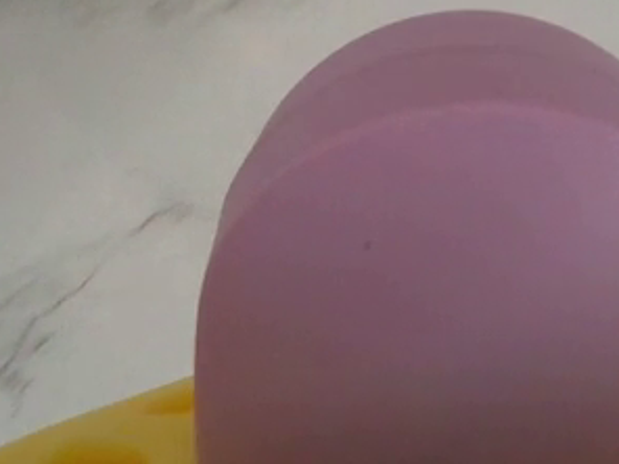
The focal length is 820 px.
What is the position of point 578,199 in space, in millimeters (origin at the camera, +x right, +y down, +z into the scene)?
(19, -2, 55)

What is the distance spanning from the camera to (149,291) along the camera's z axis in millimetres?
250

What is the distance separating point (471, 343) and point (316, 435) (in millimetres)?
14

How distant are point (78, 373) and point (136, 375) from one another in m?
0.017

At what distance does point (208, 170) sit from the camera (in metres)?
0.243

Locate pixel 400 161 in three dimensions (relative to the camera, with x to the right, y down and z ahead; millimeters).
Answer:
(6, -5, 55)

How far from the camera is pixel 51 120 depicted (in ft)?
0.808

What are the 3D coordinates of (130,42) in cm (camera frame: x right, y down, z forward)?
(-5.0, -5.5, 24.1)

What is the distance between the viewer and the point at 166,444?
7.3 centimetres

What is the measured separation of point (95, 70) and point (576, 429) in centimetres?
20.9

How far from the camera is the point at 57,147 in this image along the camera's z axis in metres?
0.247

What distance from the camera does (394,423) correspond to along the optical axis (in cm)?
6.2

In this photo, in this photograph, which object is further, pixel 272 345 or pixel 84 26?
pixel 84 26

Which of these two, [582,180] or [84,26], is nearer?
[582,180]

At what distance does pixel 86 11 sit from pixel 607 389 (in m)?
0.214

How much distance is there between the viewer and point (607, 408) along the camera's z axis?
0.060 m

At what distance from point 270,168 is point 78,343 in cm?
20.8

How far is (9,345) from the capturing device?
0.841 feet

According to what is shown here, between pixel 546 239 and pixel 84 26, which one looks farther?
pixel 84 26

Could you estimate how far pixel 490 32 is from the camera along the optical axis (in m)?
0.066

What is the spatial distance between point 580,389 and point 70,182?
21.0 cm
